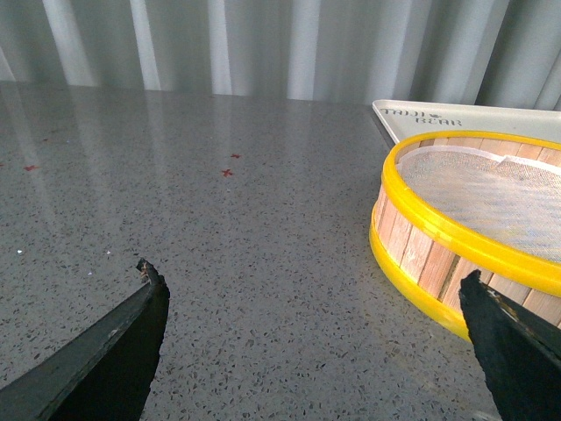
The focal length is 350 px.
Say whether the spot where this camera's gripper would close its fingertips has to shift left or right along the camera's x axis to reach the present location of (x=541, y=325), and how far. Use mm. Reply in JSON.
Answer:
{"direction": "right", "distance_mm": 50}

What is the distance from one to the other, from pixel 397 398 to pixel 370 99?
0.614 metres

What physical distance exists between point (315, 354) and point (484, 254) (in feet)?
0.358

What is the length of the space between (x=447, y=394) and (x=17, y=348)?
239mm

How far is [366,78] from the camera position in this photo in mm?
673

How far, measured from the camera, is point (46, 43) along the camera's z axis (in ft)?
2.190

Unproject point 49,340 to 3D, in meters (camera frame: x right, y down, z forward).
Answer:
(-0.134, 0.072, 0.201)

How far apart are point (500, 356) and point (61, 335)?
0.221 m

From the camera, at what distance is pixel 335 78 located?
67.7 cm

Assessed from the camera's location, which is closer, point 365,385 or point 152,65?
point 365,385

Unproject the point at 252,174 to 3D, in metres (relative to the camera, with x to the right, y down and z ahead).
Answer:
(-0.032, -0.047, 0.396)

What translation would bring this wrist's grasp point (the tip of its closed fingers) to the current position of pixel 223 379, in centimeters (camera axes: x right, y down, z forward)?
(-3.9, 6.6, 8.4)

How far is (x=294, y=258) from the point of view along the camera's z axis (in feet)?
0.899

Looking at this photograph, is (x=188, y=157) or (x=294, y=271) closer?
(x=294, y=271)

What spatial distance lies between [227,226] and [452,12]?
1.915 feet

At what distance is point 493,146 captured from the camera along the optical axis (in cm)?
34.7

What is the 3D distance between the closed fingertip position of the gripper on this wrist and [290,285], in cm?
14.9

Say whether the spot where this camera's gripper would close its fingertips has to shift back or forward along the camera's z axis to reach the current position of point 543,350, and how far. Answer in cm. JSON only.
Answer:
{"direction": "back", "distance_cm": 3.0}

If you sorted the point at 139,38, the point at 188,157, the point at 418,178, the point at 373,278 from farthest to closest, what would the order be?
the point at 139,38, the point at 188,157, the point at 418,178, the point at 373,278

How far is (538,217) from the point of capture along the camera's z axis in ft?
0.947

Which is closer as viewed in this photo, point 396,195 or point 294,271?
point 396,195

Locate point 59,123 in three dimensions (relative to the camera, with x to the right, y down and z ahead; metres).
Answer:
(-0.326, -0.136, 0.511)

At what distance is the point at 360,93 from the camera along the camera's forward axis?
68.9 centimetres

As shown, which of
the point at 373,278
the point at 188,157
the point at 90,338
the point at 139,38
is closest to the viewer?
the point at 90,338

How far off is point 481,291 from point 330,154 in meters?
0.377

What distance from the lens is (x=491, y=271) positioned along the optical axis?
0.189 m

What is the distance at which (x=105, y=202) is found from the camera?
0.331 meters
